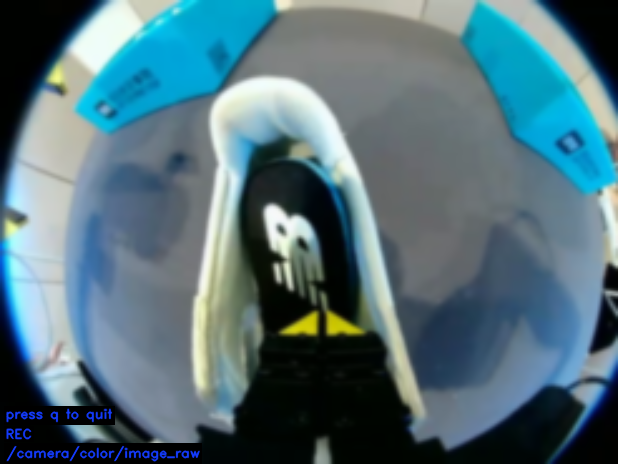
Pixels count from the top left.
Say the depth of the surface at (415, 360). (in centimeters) about 14.6 centimetres
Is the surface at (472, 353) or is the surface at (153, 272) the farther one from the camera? the surface at (153, 272)
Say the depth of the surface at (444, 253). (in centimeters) about 15.5 centimetres
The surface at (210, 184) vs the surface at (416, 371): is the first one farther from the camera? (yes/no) yes
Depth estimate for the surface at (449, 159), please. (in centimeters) about 16.5 centimetres
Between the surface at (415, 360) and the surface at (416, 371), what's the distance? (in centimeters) about 1.4 centimetres
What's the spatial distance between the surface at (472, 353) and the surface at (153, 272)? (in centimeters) about 35.5 centimetres
